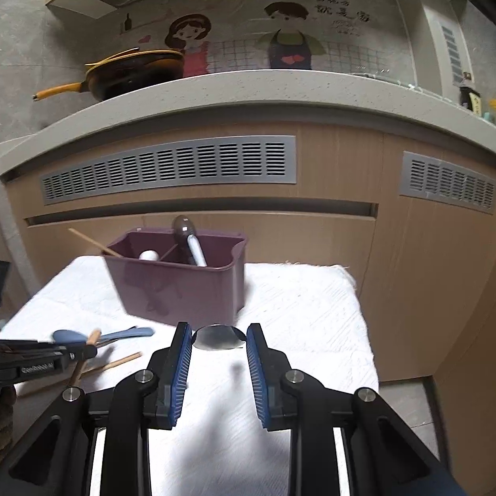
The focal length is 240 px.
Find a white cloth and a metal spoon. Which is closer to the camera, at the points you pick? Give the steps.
White cloth: at (219, 459), depth: about 16.8 cm
Metal spoon: at (212, 337), depth: about 13.6 cm
Depths: 13.6 < 16.8
Closer: metal spoon
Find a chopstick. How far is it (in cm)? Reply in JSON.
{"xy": [136, 355], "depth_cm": 28.0}
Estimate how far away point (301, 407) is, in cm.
6.2
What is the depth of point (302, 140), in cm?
32.9
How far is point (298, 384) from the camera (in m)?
0.072
